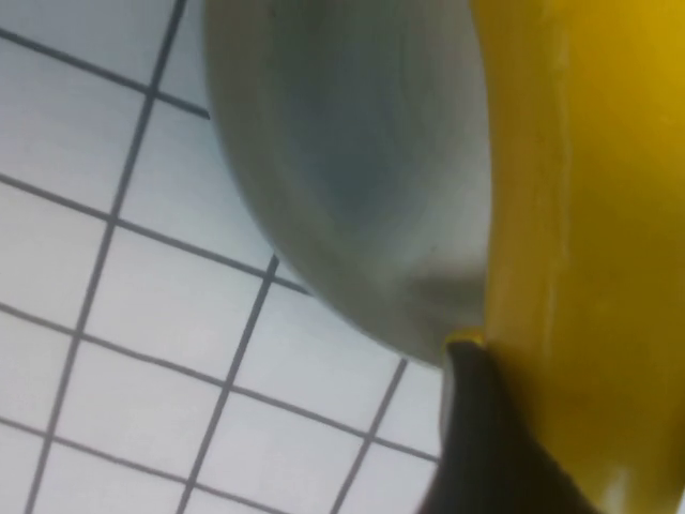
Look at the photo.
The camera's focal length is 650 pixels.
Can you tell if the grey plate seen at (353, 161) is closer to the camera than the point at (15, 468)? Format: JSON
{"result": true}
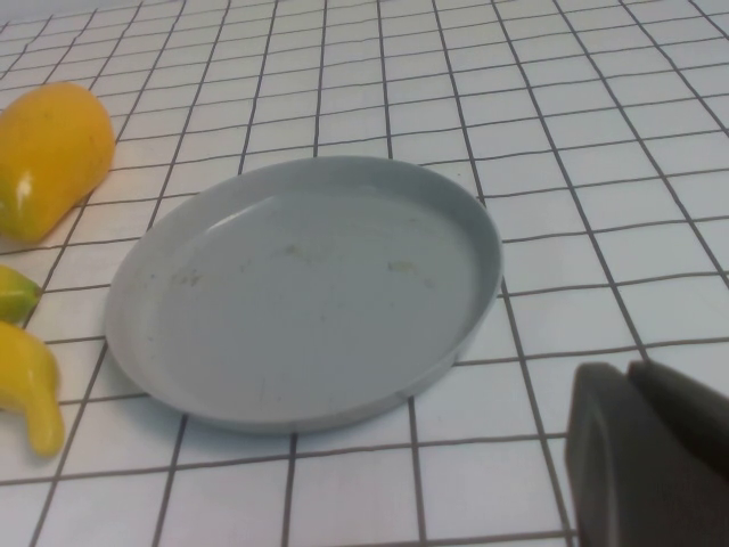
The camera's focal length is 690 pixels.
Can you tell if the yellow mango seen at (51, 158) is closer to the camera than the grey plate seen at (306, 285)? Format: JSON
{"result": false}
